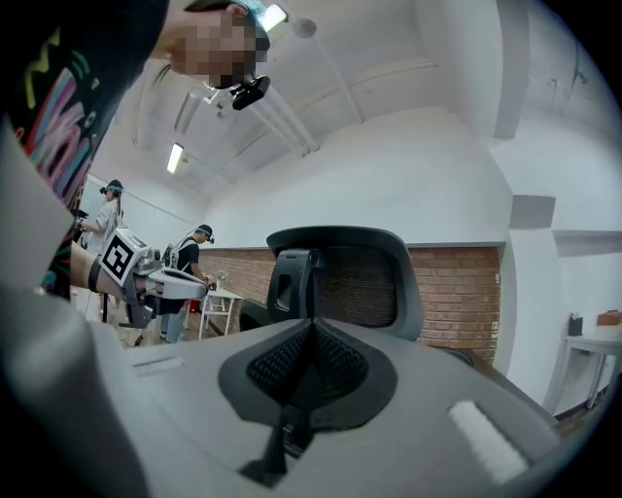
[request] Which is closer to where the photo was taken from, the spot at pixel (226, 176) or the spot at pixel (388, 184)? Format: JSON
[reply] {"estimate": "spot at pixel (388, 184)"}
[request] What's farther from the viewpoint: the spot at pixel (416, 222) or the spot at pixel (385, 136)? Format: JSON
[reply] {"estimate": "spot at pixel (385, 136)"}
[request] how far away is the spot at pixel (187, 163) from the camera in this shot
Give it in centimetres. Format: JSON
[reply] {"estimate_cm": 239}
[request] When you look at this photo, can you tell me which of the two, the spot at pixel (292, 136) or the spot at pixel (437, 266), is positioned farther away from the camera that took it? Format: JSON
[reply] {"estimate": "spot at pixel (292, 136)"}
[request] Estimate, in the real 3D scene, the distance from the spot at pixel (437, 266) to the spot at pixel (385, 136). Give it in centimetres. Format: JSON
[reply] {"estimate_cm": 133}
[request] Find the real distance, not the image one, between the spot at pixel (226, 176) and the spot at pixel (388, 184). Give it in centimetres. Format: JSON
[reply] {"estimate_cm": 331}
